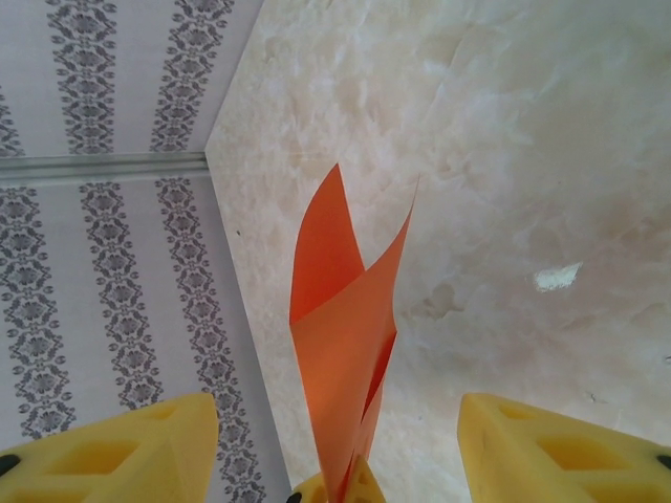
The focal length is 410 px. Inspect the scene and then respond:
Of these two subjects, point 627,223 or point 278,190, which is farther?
point 278,190

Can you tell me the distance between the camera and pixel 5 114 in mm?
609

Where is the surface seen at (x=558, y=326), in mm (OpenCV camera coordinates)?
(141, 45, 260)

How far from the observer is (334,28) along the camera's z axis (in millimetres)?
411

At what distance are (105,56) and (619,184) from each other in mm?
622

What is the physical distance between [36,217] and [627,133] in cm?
84.0

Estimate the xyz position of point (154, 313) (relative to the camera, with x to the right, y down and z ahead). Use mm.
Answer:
(-330, 106, 747)

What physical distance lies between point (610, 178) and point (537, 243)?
5.8 centimetres

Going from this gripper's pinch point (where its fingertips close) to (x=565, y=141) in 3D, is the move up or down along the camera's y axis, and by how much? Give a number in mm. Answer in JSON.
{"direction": "up", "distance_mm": 102}

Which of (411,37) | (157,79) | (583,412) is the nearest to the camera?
(583,412)

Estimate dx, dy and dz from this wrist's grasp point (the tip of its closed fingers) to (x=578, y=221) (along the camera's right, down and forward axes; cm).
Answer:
(14.2, -5.5, 14.7)

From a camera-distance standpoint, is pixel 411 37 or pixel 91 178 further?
pixel 91 178

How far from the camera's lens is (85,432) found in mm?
71

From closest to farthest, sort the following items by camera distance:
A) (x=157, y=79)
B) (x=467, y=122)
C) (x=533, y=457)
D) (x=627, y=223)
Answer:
(x=533, y=457) < (x=627, y=223) < (x=467, y=122) < (x=157, y=79)

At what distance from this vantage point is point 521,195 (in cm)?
26.8

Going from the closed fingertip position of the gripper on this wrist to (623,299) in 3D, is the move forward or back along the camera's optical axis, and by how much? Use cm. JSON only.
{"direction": "forward", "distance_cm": 13.3}

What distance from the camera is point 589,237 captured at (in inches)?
9.29

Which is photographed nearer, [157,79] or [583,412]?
[583,412]

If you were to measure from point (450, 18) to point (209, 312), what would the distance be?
65.4 centimetres

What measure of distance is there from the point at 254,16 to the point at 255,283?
1.333ft

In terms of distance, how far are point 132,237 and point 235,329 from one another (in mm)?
260

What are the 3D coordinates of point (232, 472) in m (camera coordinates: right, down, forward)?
(-0.184, 0.384, 0.726)

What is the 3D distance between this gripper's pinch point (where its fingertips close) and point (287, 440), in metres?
0.667

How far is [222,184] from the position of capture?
77.7cm

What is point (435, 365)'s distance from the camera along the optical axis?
36.2 centimetres

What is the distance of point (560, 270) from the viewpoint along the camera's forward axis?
254mm

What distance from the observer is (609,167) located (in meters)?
0.222
